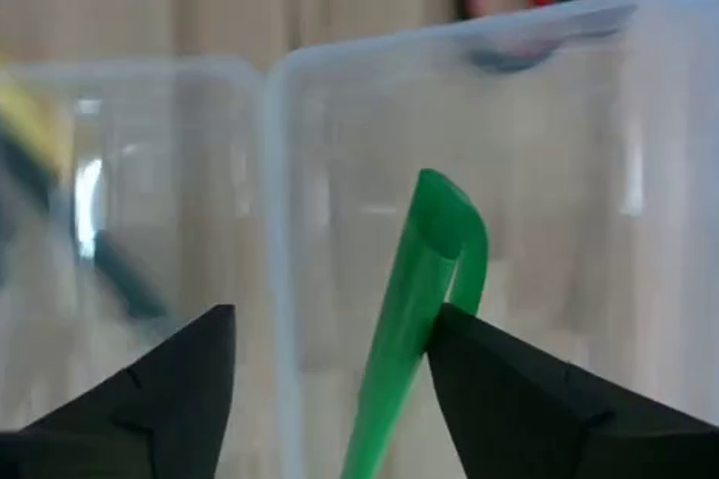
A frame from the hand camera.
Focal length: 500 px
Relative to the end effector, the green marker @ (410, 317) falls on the right.
